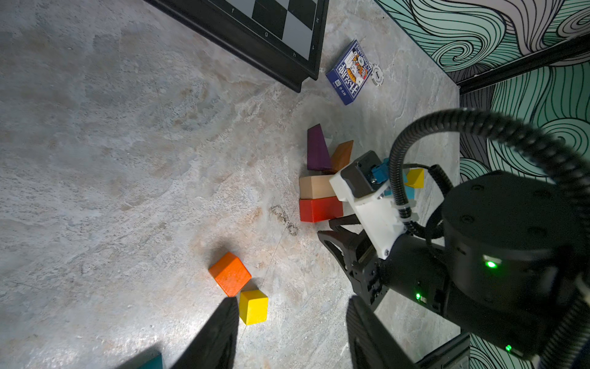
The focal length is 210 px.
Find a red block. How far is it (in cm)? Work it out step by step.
Location: (316, 209)
Endpoints: (320, 198), (322, 220)
Span in pixels = √((322 - 320)² + (220 - 198)²) = 22 px
Real span ≈ 3.0 cm
Distance = focal length × real span / span in pixels = 210 × 3.0 / 22 = 28.6 cm
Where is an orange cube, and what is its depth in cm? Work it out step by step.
Location: (228, 271)
Endpoints: (219, 260), (242, 288)
Span in pixels = √((242 - 219)² + (288 - 260)²) = 36 px
Real span ≈ 3.6 cm
Distance = focal length × real span / span in pixels = 210 × 3.6 / 36 = 21.0 cm
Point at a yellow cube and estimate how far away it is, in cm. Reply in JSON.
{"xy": [253, 299], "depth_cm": 23.0}
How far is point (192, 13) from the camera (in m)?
0.22
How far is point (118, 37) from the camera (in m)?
0.19
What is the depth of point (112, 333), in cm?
18.1
